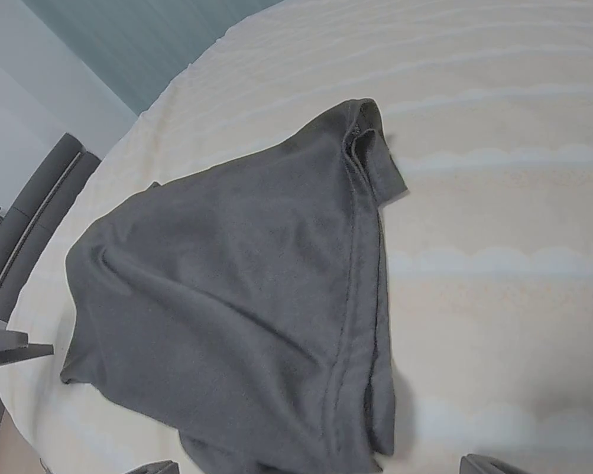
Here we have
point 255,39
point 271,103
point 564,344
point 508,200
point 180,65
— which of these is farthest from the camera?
point 180,65

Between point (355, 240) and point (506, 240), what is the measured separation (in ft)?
0.258

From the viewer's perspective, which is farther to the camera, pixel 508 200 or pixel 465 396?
pixel 508 200

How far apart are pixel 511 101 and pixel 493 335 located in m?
0.177

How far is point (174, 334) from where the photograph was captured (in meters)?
0.182

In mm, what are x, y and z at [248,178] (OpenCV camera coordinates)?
(-35, -43, 228)

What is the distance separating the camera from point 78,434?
0.195 m

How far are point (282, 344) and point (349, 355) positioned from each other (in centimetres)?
3.5

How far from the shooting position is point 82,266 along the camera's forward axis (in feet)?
0.881

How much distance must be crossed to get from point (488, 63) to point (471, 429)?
28.6cm

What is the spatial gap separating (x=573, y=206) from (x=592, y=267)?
0.037 metres

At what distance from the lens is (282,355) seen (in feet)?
0.458

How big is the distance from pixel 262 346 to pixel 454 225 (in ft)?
0.389

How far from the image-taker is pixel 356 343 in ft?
0.438

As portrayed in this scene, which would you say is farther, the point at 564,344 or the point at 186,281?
the point at 186,281

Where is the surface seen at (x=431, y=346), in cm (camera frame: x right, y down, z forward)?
(5.9, 4.5, 12.0)

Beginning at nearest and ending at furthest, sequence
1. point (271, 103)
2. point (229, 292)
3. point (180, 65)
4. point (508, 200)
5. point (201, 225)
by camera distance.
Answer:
point (508, 200) → point (229, 292) → point (201, 225) → point (271, 103) → point (180, 65)

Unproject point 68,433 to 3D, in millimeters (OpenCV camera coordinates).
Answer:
(-214, 164, 203)

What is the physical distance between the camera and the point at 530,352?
9.8 cm

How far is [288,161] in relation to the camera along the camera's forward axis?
217 mm

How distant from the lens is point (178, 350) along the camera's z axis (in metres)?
0.173

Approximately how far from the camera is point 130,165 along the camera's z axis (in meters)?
0.546
